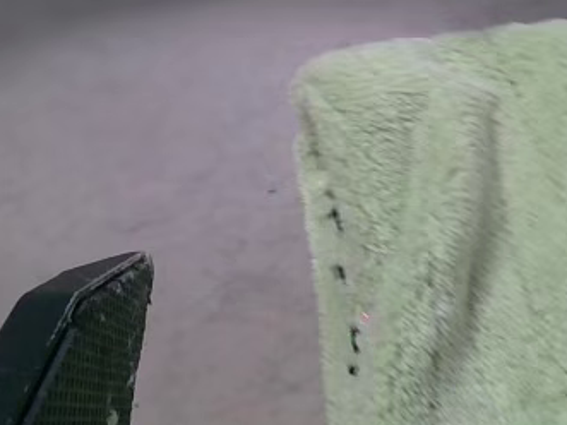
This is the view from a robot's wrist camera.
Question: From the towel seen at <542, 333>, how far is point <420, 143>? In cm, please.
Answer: roughly 5.2 cm

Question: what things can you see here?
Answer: there's a pale green towel, a black gripper finger and a pinkish-grey surface.

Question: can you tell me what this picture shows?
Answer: a pale green fuzzy towel with a line of dark marks near its edge lies on a pinkish-grey surface, with a black gripper finger poking in at the lower left.

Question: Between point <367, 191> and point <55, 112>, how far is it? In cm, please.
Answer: roughly 10.1 cm

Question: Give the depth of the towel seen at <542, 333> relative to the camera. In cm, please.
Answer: roughly 13.9 cm

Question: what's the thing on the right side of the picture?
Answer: a pale green fuzzy towel

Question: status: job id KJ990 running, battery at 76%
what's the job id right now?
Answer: the job id is KJ990.

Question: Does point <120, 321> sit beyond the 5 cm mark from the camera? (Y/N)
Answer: Y

